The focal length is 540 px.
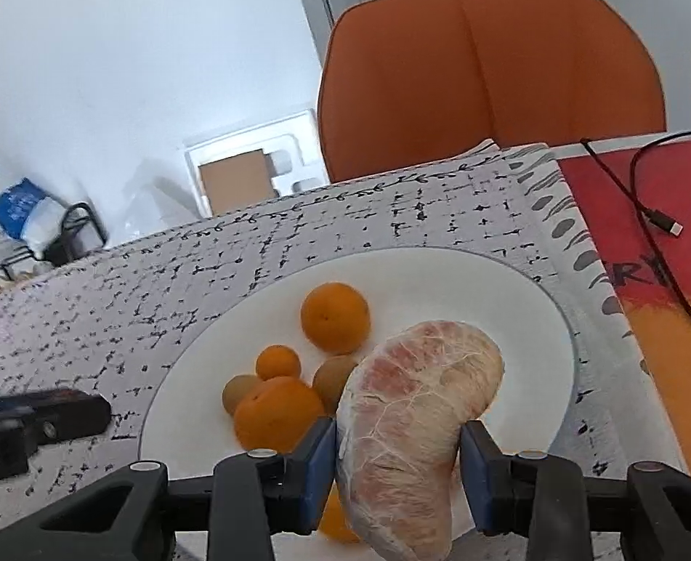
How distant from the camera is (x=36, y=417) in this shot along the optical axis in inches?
6.61

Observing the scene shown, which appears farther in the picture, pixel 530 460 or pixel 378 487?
pixel 378 487

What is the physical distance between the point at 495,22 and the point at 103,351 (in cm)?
65.0

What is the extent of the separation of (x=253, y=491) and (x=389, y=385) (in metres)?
0.056

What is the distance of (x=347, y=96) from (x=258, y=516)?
660mm

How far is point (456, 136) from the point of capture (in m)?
0.718

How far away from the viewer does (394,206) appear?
1.470ft

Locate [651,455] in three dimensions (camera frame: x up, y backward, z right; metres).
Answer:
(-0.071, -0.185, 0.122)

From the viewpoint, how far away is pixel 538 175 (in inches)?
16.10

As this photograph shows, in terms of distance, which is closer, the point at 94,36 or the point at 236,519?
the point at 236,519

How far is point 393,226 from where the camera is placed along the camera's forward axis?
16.34 inches

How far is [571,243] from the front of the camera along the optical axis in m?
0.317

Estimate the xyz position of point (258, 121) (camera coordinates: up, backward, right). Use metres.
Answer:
(0.524, -1.734, -0.295)

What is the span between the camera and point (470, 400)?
0.130 metres

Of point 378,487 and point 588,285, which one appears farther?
point 588,285

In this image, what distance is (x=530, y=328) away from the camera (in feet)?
0.780

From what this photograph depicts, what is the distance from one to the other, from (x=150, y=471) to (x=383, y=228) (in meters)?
0.342
